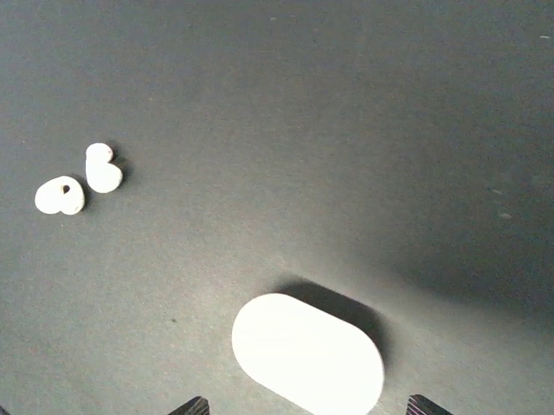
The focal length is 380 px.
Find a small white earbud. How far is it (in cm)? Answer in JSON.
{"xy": [58, 196], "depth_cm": 21.8}
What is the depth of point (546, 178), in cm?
14.6
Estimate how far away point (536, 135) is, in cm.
14.8
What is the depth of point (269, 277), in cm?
18.2
